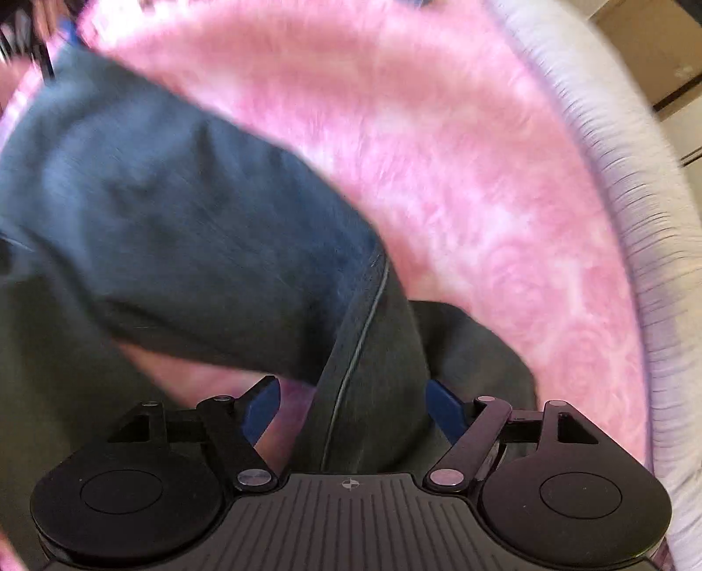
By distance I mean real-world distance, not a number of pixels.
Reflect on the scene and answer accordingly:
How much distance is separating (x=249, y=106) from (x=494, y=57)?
0.423m

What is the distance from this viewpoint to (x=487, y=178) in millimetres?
275

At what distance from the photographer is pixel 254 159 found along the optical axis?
0.193 metres

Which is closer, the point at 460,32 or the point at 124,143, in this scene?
the point at 124,143

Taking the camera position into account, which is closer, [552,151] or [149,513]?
[149,513]

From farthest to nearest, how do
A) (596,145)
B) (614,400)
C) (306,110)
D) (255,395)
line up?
(596,145) > (614,400) > (306,110) > (255,395)

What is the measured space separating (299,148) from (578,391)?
0.334 meters

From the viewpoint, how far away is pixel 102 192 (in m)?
0.153

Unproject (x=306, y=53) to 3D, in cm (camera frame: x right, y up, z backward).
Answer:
(-3.8, 23.5, -24.2)

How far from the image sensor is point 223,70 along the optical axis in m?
0.208

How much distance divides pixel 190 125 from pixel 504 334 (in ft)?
0.926

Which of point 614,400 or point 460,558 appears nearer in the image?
point 460,558

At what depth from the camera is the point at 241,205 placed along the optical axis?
169 mm

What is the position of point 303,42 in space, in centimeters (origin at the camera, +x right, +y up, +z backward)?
(-4.4, 25.7, -24.6)

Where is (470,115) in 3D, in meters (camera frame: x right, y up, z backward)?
(0.134, 0.203, -0.296)

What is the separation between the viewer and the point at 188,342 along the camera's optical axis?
145mm

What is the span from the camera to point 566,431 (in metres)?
0.072

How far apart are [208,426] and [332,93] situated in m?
0.265

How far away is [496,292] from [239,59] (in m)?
0.297

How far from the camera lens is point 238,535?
0.137ft

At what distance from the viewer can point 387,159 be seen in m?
0.236

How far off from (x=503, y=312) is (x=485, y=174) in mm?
135

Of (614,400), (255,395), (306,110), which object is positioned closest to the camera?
(255,395)
